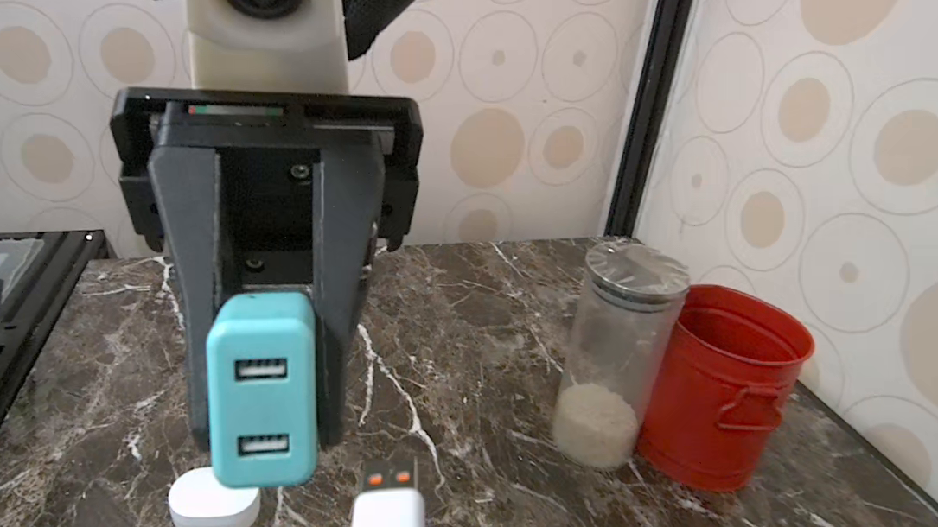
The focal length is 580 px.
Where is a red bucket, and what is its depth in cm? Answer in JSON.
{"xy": [724, 387], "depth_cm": 39.9}
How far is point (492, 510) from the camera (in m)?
0.418
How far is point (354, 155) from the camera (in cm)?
18.2
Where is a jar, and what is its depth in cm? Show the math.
Location: (612, 361)
Edges: (575, 460), (646, 247)
Apparent span = sqrt((646 - 575)^2 + (460 - 247)^2) = 225 px
Real span: about 16.2 cm
Depth = focal length * real span / apparent span = 580 * 16.2 / 225 = 41.8 cm
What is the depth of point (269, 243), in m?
0.216
